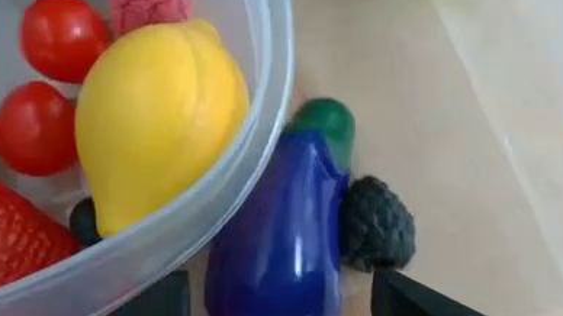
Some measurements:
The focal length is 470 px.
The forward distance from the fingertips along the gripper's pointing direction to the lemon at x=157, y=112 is 1cm.
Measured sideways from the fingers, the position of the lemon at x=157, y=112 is 3cm left.
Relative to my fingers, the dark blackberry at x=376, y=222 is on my right.
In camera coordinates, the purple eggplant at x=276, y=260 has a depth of 11cm.
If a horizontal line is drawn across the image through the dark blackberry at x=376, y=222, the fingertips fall below it.
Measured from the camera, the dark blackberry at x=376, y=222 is 12cm away.
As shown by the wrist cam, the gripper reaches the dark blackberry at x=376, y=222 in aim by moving up.
